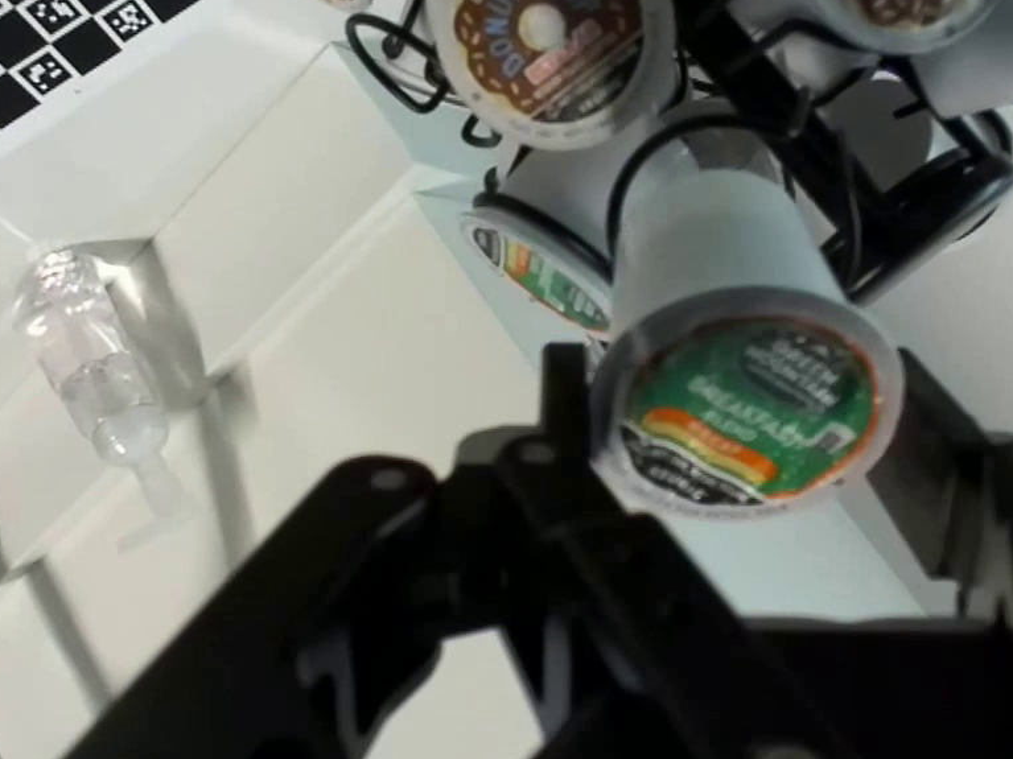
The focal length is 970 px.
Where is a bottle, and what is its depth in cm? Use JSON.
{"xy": [68, 313], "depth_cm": 59.9}
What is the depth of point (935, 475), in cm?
13.6
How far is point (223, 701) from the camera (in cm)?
8.3
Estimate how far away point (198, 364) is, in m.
0.64
